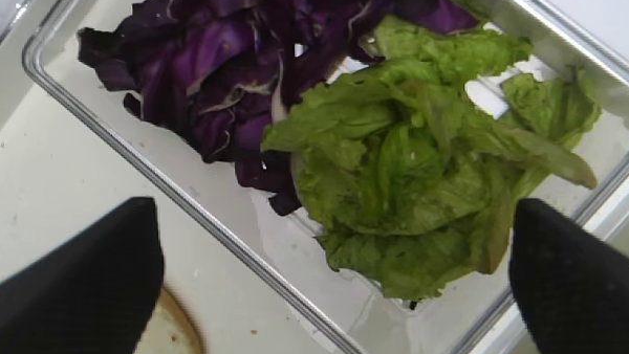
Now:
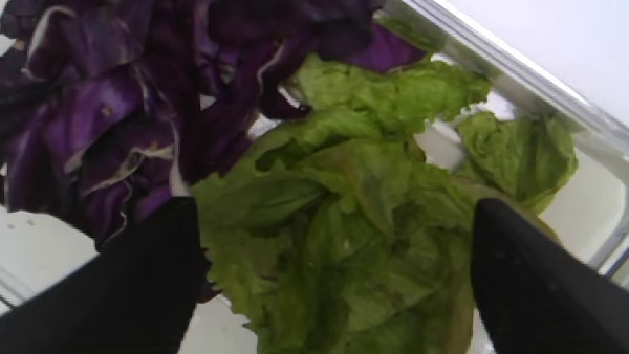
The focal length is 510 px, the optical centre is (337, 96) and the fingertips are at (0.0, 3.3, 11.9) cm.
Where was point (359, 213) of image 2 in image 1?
[425, 128]
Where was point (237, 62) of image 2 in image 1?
[326, 20]
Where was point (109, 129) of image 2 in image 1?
[225, 63]
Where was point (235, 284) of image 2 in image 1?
[312, 198]
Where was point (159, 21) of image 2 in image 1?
out of view
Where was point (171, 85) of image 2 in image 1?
[278, 29]
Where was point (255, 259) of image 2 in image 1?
[334, 173]
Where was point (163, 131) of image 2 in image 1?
[262, 72]
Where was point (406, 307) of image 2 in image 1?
[455, 218]
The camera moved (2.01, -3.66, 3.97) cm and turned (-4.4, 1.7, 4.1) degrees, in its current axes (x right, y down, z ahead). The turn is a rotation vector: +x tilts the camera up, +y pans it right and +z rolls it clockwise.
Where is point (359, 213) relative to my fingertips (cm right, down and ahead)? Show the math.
Same point in image 1: (425, 128)
Lens distortion: small
Corrected for the turn = (425, 128) rotated by (4.4, -1.7, -4.1) degrees = (410, 83)
Shift in y = 83 − 213 = -130 px
Pixels from centre = 83 − 96 = -13 px
Depth = (focal length × move down − pixels from centre × move ahead) ÷ shift = (510 × (-3.66) − (-13) × 3.97) ÷ (-130) = (-1866.6 − (-51.61)) ÷ (-130) = -1814.99 ÷ (-130) = 14.0 cm
Right of the camera = (x − centre x) × depth ÷ focal length = (359 − 337) × 14.0 ÷ 510 = 0.6 cm
Down from the camera = (y − centre y) × depth ÷ focal length = (213 − 96) × 14.0 ÷ 510 = 3.2 cm
From the fingertips = (right, down, depth) − fingertips = (0.6, 3.2, 14.0) − (0.0, 3.3, 11.9) = (0.6, -0.1, 2.1) cm
Between the fingers? no
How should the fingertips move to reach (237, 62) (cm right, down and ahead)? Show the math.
Same point in image 1: (326, 20)
Lens distortion: small
Corrected for the turn = (326, 20) rotated by (4.4, -1.7, -4.1) degrees = (304, -19)
Shift in y = -19 − 62 = -81 px
Pixels from centre = -19 − 96 = -115 px
Depth = (focal length × move down − pixels from centre × move ahead) ÷ shift = (510 × (-3.66) − (-115) × 3.97) ÷ (-81) = (-1866.6 − (-456.55)) ÷ (-81) = -1410.05 ÷ (-81) = 17.4 cm
Right of the camera = (x − centre x) × depth ÷ focal length = (237 − 337) × 17.4 ÷ 510 = -3.4 cm
Down from the camera = (y − centre y) × depth ÷ focal length = (62 − 96) × 17.4 ÷ 510 = -1.2 cm
From the fingertips = (right, down, depth) − fingertips = (-3.4, -1.2, 17.4) − (0.0, 3.3, 11.9) = (-3.4, -4.5, 5.5) cm
Between the fingers? no
